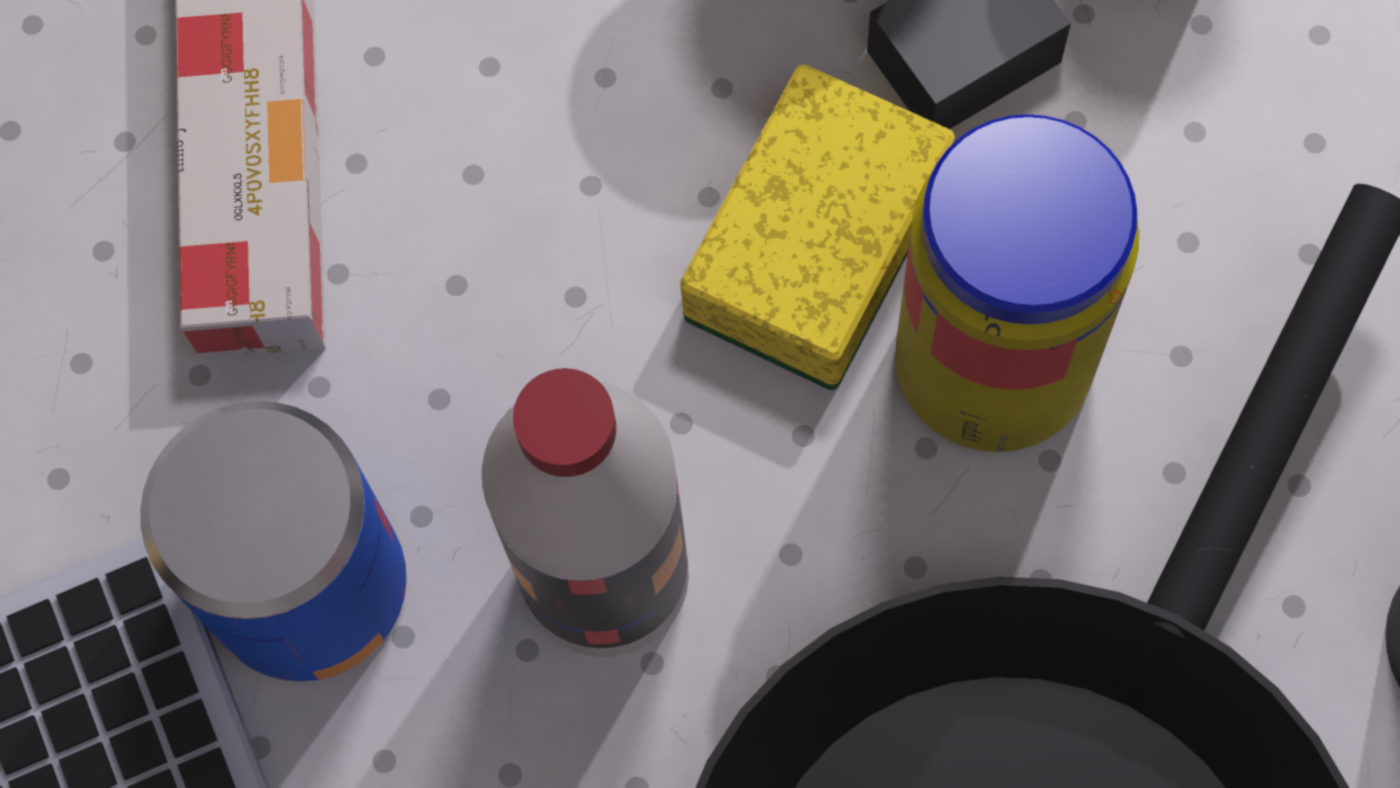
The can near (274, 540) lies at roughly 0.843 metres from the camera.
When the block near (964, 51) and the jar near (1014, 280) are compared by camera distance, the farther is the block.
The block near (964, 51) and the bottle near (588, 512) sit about 0.277 metres from each other.
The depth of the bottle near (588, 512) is 0.794 metres.
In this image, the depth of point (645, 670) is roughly 0.939 metres.
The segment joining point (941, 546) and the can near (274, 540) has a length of 0.251 metres.
